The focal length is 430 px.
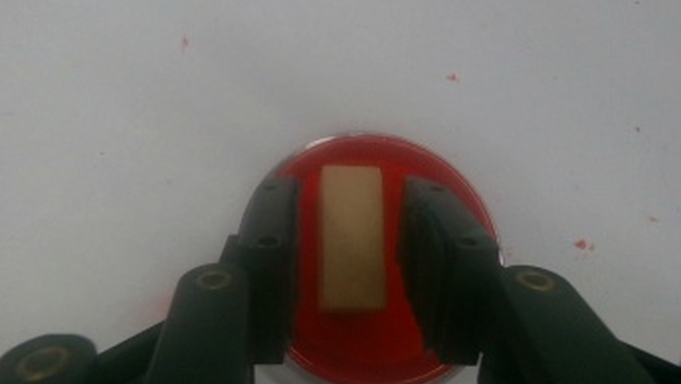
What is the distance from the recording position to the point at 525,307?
6.6cm

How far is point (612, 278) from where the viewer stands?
0.151 metres

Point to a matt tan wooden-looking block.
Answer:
(351, 236)

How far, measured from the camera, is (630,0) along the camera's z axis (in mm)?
191

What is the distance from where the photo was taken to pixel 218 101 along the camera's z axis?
0.494 feet

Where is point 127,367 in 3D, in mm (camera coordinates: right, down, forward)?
(-31, 26, 60)

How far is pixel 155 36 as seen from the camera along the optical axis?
0.155m

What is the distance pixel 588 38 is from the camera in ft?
0.597

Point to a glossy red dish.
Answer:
[371,260]

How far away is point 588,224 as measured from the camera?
0.156 meters

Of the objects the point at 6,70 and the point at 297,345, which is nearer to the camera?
the point at 297,345

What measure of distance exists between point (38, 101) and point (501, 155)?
16.4 cm

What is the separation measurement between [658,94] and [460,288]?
15.6cm

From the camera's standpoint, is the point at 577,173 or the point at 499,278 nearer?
the point at 499,278

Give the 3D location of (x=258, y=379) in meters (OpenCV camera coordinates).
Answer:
(-0.025, 0.056, 0.125)

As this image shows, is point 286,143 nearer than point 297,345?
No

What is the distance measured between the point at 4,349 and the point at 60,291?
0.069ft

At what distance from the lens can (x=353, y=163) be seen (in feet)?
0.445
